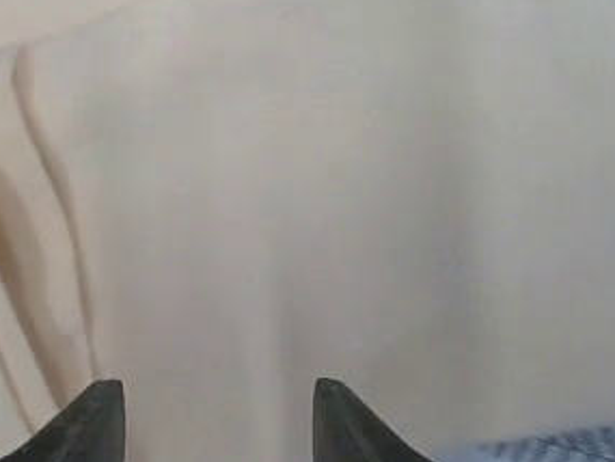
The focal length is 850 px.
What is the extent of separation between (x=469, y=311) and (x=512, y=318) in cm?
1.0

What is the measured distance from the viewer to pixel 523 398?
0.21m

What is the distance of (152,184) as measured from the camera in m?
0.21

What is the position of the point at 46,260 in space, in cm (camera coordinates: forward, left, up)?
(22.3, 7.0, -0.8)

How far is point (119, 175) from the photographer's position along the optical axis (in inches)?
8.54

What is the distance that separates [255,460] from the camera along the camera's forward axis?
213mm

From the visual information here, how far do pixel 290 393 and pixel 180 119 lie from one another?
75 mm

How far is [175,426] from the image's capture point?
0.22 meters

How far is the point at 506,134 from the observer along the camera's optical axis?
0.21 m

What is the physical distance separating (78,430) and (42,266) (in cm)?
12.0

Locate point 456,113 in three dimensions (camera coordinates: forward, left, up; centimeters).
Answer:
(20.9, -3.5, 2.8)

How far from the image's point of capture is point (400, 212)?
21.2cm

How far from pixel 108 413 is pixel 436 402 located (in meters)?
0.11

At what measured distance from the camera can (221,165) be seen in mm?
212

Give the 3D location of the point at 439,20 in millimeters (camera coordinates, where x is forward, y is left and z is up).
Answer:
(206, -30, 49)

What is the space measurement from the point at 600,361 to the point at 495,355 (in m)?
0.02

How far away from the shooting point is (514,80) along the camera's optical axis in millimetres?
206

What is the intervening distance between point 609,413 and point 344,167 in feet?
0.28
